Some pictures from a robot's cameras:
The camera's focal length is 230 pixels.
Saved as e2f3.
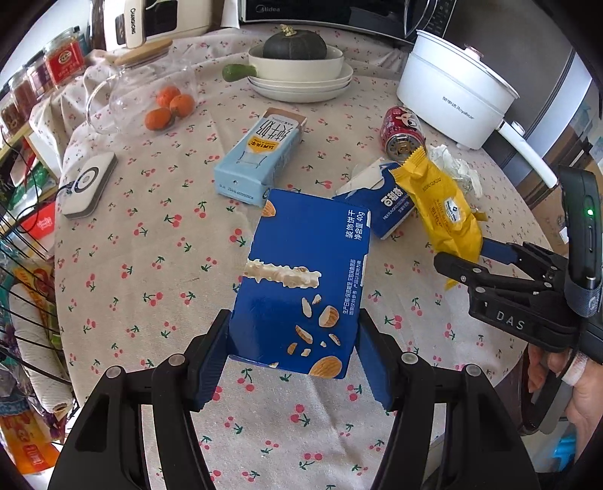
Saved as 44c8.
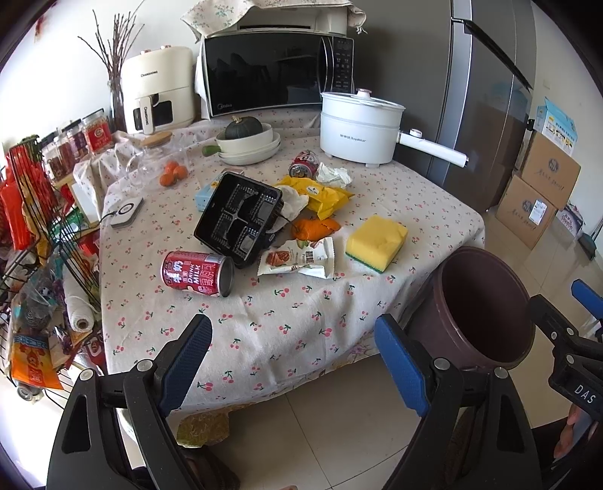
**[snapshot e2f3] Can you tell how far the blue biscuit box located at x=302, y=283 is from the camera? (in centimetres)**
~11.3 cm

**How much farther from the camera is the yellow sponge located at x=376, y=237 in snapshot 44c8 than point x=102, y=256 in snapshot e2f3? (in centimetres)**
13.6 cm

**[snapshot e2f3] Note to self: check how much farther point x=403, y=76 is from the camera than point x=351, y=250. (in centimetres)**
~19.1 cm

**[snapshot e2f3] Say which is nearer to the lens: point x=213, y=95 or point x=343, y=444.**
point x=343, y=444

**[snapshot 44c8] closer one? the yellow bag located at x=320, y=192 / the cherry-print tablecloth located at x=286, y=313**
the cherry-print tablecloth

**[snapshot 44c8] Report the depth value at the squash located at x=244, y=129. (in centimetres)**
~50.4 cm

